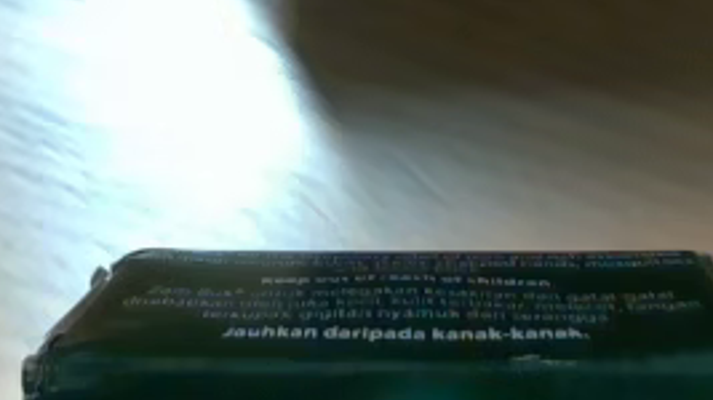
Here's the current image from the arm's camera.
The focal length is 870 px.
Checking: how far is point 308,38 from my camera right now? 12.0 cm
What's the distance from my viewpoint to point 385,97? 12.6 cm
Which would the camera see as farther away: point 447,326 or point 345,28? point 345,28
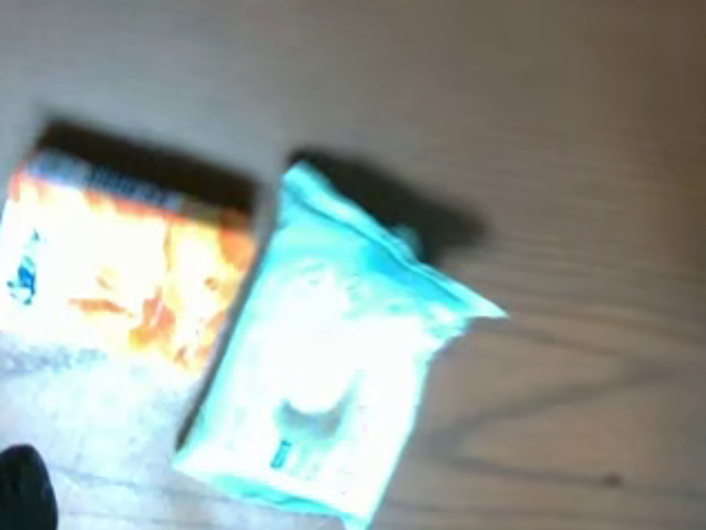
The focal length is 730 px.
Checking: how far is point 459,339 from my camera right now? 28.4 cm
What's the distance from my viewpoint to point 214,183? 24.6 cm
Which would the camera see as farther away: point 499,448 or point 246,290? point 499,448
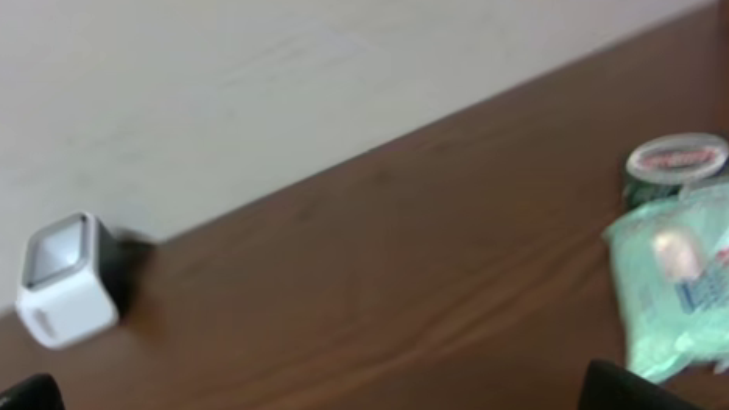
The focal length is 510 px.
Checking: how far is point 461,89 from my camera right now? 63.1 cm
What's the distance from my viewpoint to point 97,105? 53.2 cm
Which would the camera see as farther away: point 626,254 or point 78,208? point 78,208
